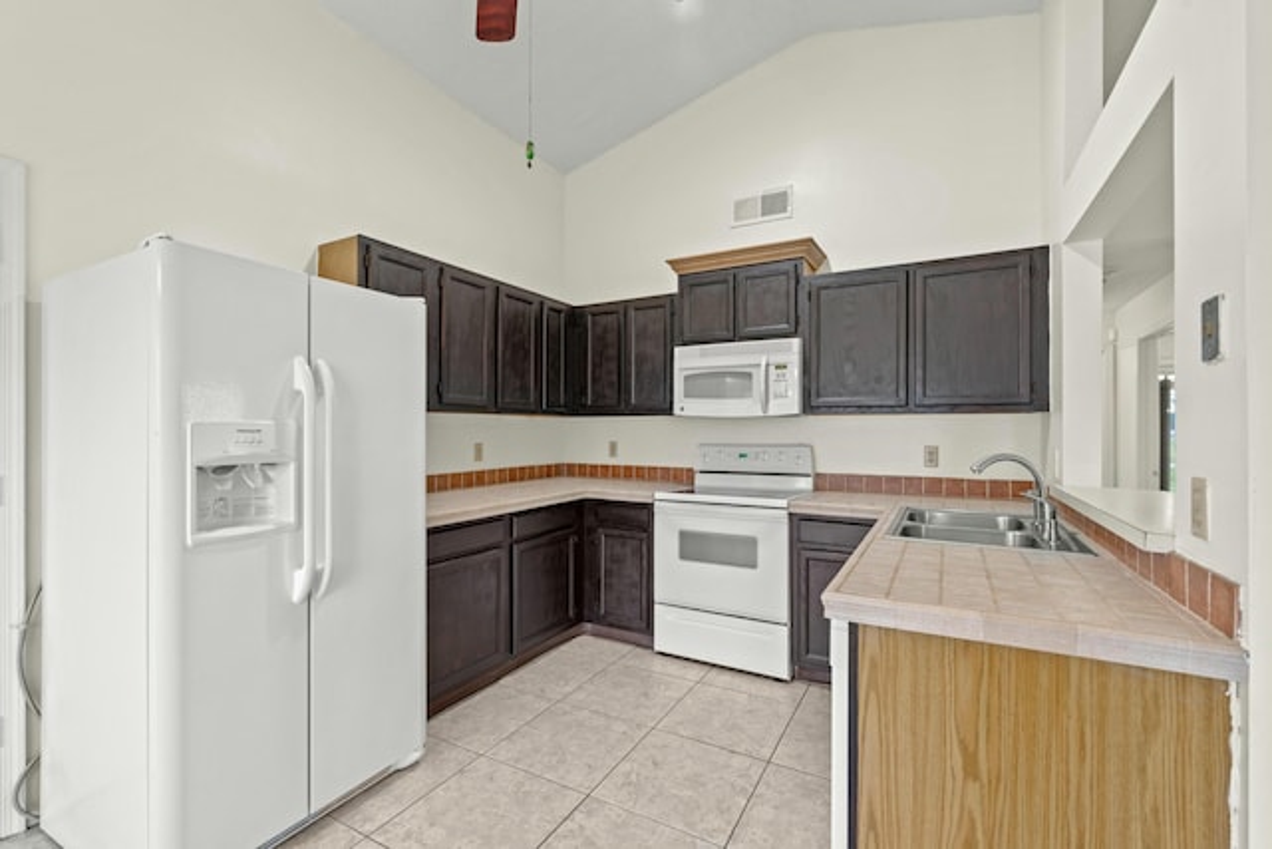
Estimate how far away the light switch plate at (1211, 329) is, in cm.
112.8
